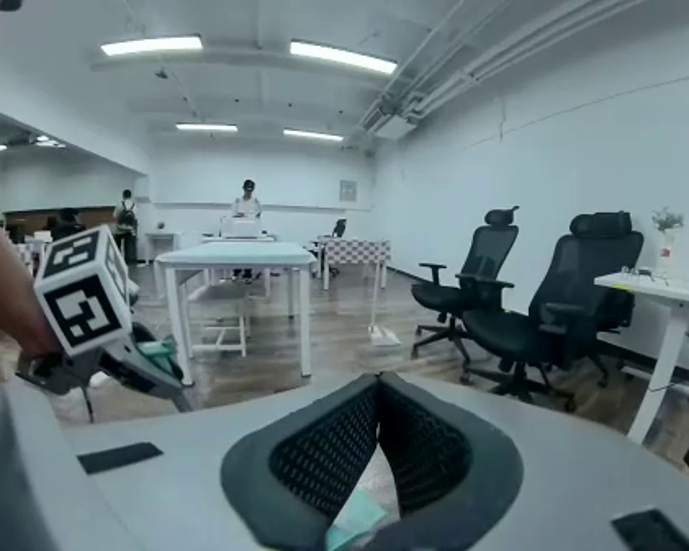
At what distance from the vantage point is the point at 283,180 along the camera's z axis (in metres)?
5.552

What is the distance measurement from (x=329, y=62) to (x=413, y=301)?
3.678 metres

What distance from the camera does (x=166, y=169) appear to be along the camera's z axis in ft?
16.126

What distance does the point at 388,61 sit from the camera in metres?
2.137

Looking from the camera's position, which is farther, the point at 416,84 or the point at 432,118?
the point at 432,118

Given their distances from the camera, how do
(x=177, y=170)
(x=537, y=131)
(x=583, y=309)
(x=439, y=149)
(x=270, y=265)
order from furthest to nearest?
1. (x=177, y=170)
2. (x=439, y=149)
3. (x=537, y=131)
4. (x=270, y=265)
5. (x=583, y=309)

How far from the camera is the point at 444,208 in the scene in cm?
349.7

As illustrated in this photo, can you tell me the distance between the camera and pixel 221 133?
4869mm

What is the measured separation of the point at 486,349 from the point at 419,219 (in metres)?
3.572

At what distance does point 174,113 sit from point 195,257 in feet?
16.766

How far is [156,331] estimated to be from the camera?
2.027m

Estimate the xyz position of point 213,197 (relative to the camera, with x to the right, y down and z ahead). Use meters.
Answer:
(-3.071, -1.752, 5.322)

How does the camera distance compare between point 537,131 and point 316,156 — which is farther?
point 316,156

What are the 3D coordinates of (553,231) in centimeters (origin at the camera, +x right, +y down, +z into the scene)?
(199.6, -39.3, 183.8)

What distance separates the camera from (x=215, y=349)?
172.5 cm

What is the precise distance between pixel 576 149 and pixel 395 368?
8.097 feet

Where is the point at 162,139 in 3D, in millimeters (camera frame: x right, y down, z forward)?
(-4366, -3028, 4722)

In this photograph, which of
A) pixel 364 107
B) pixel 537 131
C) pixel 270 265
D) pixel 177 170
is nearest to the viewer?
pixel 270 265

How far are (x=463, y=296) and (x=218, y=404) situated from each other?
5.594ft

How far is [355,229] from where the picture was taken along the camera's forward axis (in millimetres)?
6146

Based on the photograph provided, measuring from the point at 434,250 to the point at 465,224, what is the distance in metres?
0.811

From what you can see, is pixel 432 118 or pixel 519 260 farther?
pixel 432 118

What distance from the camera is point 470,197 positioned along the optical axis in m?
2.940
